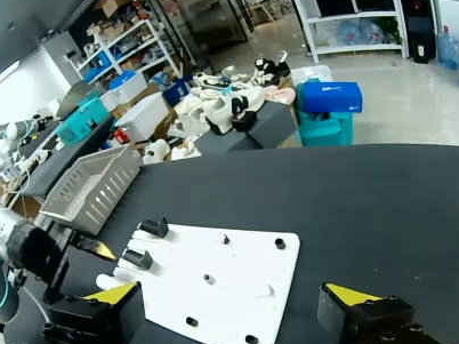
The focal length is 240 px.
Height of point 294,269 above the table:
0.0 cm.
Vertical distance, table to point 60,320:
22.2 cm.
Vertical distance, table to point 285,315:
0.0 cm.
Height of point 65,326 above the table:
22.0 cm.
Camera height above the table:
26.5 cm.
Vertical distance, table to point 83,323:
21.7 cm.
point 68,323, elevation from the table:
22.0 cm.
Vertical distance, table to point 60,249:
11.2 cm.
